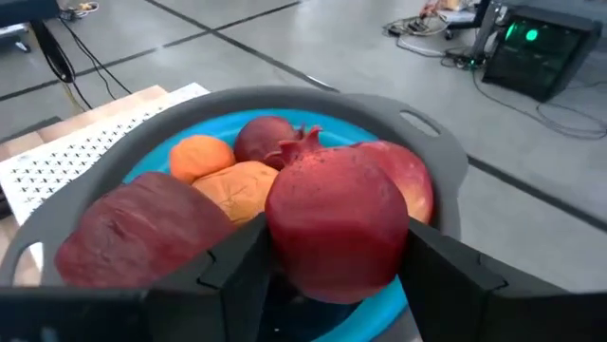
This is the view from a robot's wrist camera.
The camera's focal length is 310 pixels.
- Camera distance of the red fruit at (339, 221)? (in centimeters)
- 8.3 centimeters
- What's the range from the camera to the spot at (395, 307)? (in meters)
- 0.133 meters
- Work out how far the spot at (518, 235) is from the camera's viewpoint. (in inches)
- 55.2 inches
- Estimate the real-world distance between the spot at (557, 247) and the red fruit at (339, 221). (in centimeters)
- 172.7 centimeters
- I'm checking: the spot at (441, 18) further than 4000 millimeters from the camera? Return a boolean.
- False
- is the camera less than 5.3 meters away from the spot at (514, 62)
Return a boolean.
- True
